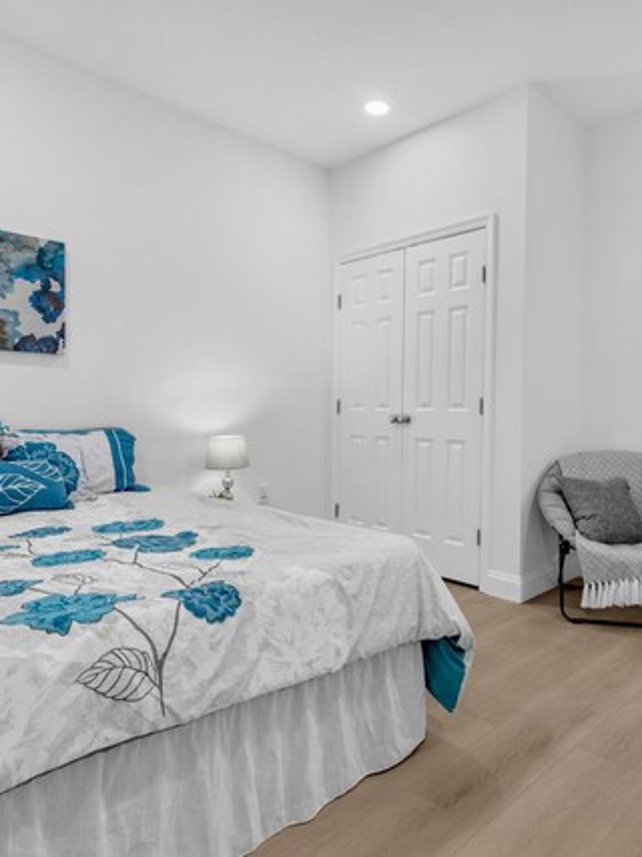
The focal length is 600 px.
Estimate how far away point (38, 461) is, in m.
2.629
